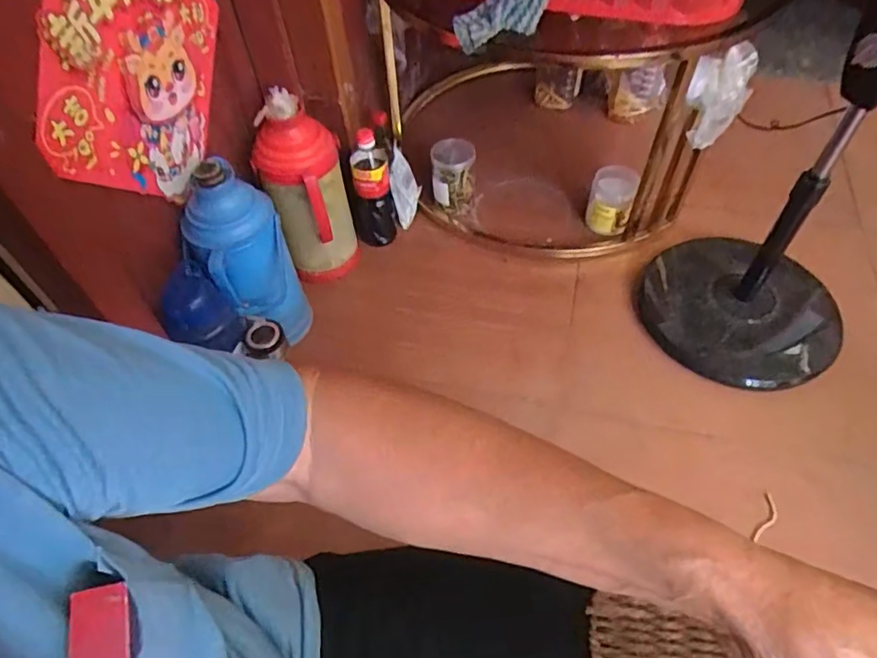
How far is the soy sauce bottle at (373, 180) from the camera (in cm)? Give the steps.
Opposite edges: (364, 127), (380, 246)
Actual size ≈ 24.8 cm
Size in pixels = √((380 - 364)² + (246 - 127)²) = 120 px
Focal length ≈ 570 px
Depth = focal length × actual size / size in pixels = 570 × 24.8 / 120 = 117.8 cm
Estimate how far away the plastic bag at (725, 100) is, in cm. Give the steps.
Opposite edges: (741, 41), (699, 149)
Actual size ≈ 19.7 cm
Size in pixels = √((741 - 699)² + (149 - 41)²) = 116 px
Depth = focal length × actual size / size in pixels = 570 × 19.7 / 116 = 96.8 cm
